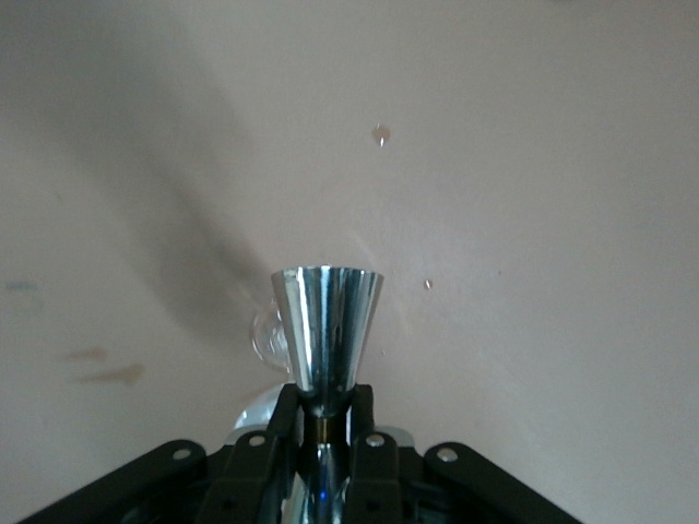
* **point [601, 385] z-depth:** 42.3 cm.
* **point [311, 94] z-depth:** 29.2 cm.
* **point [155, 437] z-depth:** 36.2 cm.
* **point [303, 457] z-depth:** 13.8 cm.
